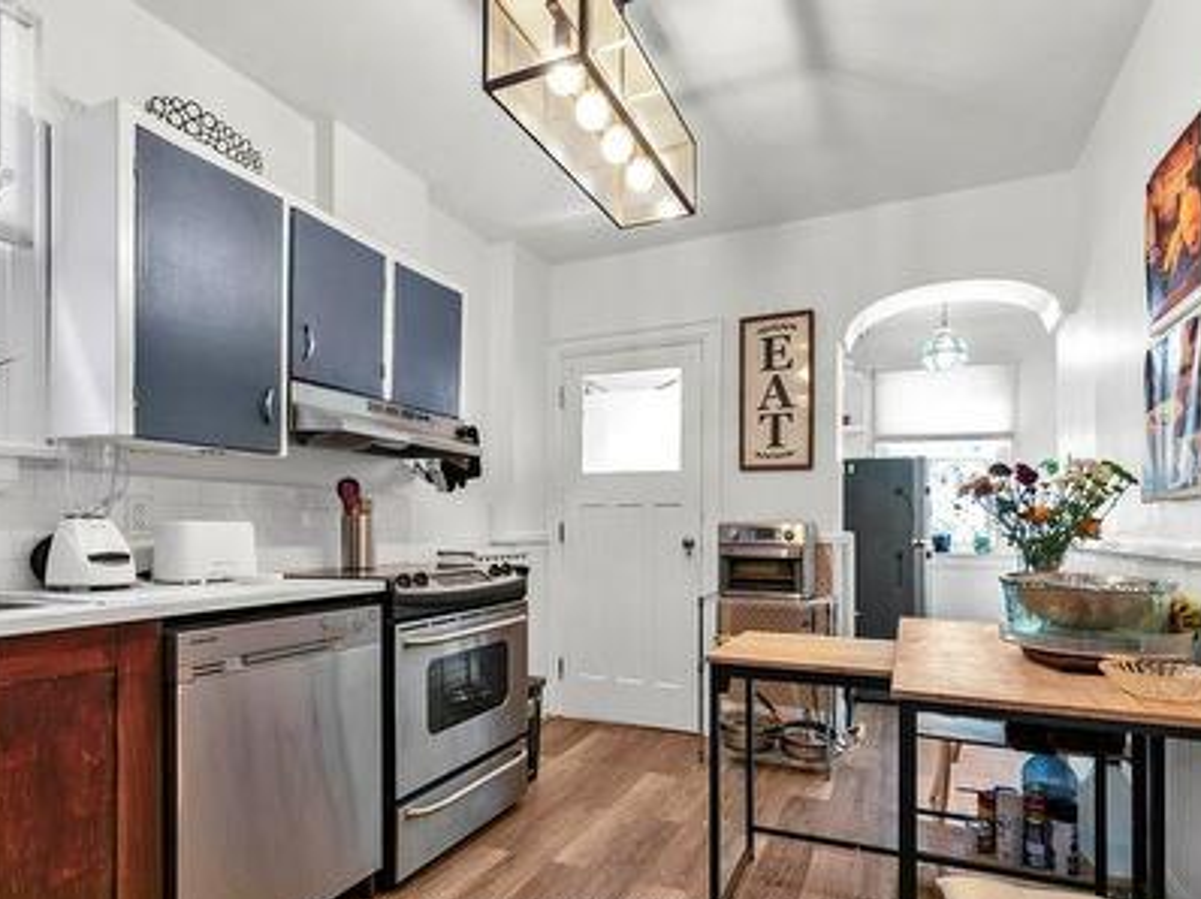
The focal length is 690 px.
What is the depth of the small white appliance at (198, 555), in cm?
205.1
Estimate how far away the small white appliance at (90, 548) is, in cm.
180.6
